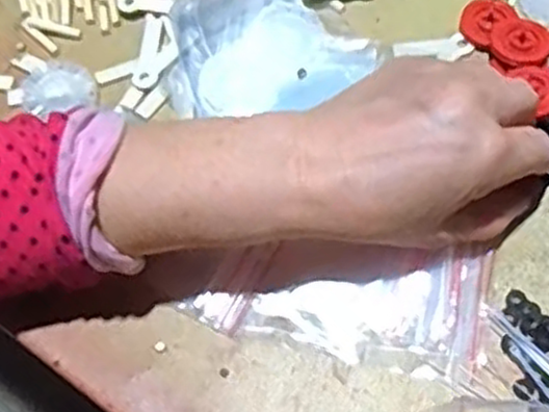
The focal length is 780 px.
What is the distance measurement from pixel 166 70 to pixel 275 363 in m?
0.18

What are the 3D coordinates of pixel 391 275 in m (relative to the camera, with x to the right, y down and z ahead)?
(0.058, 0.034, 0.377)

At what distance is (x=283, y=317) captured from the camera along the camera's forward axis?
1.226 feet

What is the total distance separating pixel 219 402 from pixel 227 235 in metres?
0.08

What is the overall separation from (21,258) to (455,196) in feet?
0.60

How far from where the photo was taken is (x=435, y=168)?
1.056ft

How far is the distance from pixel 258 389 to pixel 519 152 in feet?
0.52

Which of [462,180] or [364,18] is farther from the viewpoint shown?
[364,18]

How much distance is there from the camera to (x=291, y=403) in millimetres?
354

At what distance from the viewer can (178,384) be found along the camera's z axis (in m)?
0.36

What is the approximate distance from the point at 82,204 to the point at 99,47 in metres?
0.17

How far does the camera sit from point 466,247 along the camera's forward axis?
379mm

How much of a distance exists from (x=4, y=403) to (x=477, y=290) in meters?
0.86

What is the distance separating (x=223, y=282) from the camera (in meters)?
0.38

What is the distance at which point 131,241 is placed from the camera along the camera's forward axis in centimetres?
32.9

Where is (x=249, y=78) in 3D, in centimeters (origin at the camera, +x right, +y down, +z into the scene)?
(-1.3, -6.9, 43.6)

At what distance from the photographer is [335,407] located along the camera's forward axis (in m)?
0.35

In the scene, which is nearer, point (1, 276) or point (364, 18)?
point (1, 276)

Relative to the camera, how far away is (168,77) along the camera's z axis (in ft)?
1.43

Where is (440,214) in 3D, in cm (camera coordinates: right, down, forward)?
(7.2, 0.4, 33.3)
